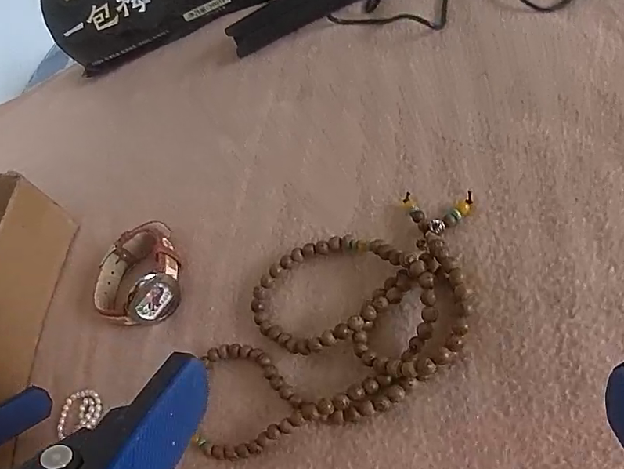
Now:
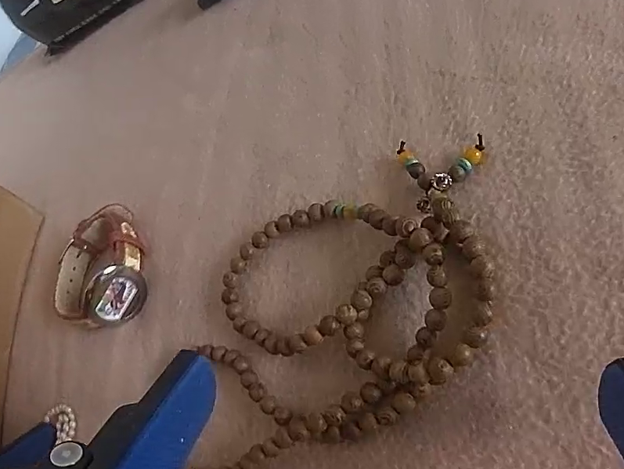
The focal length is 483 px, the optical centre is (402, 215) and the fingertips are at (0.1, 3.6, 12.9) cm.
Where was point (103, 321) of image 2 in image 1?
[140, 319]
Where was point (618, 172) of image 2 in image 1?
[576, 226]
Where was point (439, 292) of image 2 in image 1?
[429, 309]
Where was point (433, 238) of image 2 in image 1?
[427, 269]
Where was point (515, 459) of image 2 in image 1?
[480, 442]
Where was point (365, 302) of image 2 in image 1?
[371, 314]
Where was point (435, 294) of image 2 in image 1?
[425, 311]
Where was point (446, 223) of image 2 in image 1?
[438, 258]
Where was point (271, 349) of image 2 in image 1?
[291, 349]
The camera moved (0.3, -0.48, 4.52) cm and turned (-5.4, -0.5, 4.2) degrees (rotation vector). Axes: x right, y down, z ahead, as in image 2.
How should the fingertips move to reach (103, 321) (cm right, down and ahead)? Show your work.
Same point in image 1: (140, 319)
Lens distortion: too large to triangulate
Depth ≈ 18.8 cm
Right of the camera ≈ -13.8 cm
Down from the camera ≈ 4.9 cm
Offset = (right, down, depth) - fingertips = (-13.8, 4.9, 18.8) - (0.1, 3.6, 12.9) = (-13.9, 1.3, 5.9) cm
Between the fingers? no
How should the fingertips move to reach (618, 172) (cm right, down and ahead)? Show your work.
Same point in image 1: (576, 226)
Lens distortion: too large to triangulate
Depth ≈ 14.8 cm
Right of the camera ≈ 7.2 cm
Down from the camera ≈ -1.4 cm
Offset = (right, down, depth) - fingertips = (7.2, -1.4, 14.8) - (0.1, 3.6, 12.9) = (7.1, -5.0, 1.9) cm
Between the fingers? no
